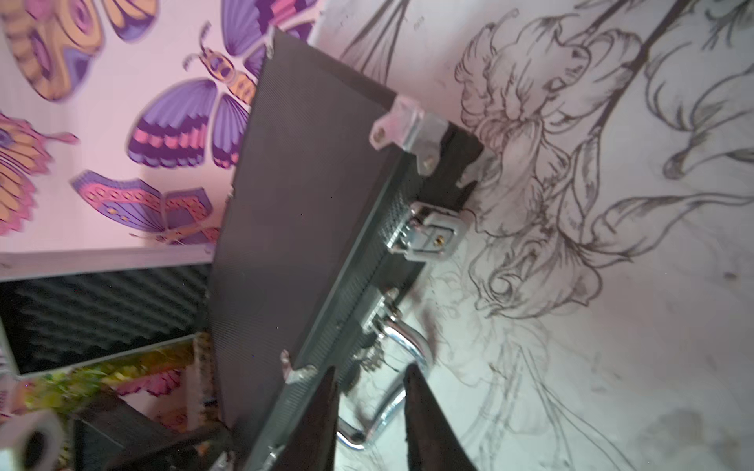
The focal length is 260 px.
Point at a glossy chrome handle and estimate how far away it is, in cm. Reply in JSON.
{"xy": [357, 439], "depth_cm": 19.1}
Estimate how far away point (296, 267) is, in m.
0.160
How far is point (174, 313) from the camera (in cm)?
43.8
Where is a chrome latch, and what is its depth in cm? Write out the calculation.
Position in the image: (428, 238)
Endpoints: (411, 260), (445, 209)
Span in pixels = √((445 − 411)² + (260 − 209)²) = 61 px
True span ≈ 2.8 cm
Depth = focal length × true span ÷ span in pixels = 260 × 2.8 ÷ 61 = 11.9 cm
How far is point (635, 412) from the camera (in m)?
0.093
